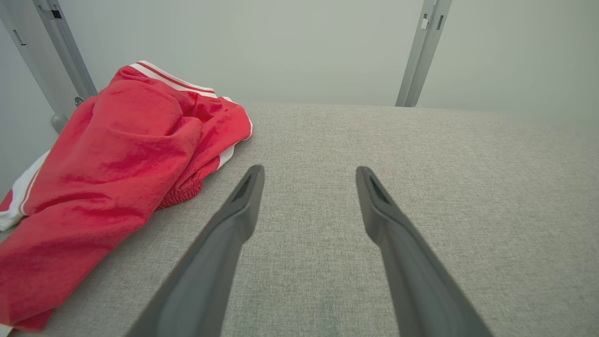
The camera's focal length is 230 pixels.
When you look at this photo, can you tell me which of the two, point x=330, y=159 or point x=50, y=255, is positioned farther away from the camera that took it?
point x=330, y=159
Tell me by how much point x=462, y=126 is farther from the camera than point x=328, y=150. Give it in millimetres. No need to be exact.
70
Depth ordering question: point x=184, y=230 in front of point x=402, y=166 relative to the camera?
Yes
